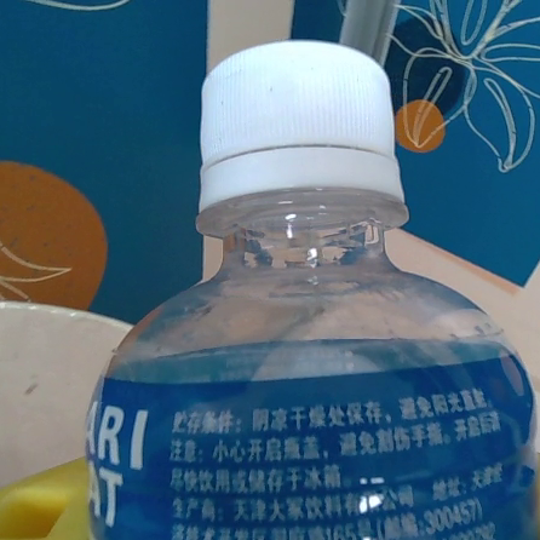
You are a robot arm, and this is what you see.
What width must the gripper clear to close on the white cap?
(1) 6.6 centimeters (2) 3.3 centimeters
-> 2
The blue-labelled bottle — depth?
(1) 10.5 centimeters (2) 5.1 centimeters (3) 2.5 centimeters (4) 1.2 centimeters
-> 2
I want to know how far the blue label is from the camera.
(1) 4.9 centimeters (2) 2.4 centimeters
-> 1
